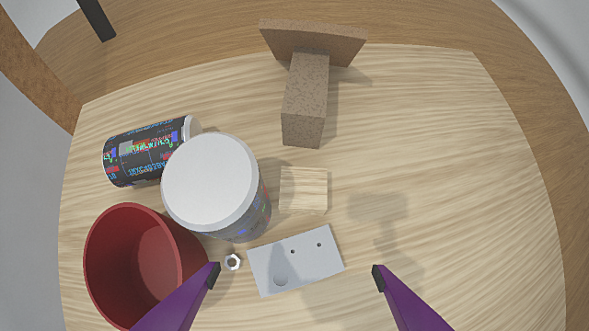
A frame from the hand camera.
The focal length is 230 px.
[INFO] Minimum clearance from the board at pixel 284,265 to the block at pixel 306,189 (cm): 1.2 cm
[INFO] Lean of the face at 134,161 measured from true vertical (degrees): 50°
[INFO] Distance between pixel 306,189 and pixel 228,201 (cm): 10.2 cm
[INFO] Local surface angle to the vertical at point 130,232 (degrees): 5°
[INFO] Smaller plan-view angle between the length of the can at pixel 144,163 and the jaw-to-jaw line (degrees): 13°
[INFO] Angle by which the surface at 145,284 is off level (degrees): 0°
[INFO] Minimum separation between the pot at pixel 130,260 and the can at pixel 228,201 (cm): 1.5 cm
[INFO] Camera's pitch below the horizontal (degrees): 67°
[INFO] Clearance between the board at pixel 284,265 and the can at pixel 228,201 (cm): 0.9 cm
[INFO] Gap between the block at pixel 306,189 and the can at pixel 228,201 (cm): 0.9 cm
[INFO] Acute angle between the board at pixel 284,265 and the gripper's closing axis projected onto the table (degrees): 20°
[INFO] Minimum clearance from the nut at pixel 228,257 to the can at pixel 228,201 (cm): 1.1 cm
